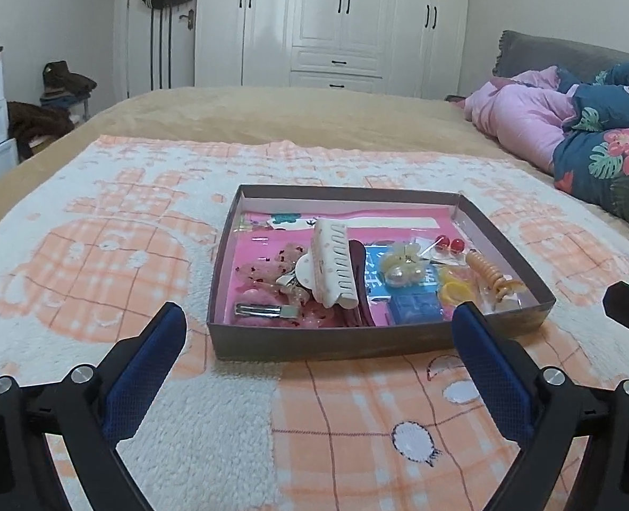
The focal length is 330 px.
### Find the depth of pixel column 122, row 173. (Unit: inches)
~18.3 in

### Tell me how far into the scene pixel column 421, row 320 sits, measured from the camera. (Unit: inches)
~9.6 in

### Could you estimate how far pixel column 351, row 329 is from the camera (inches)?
~8.5 in

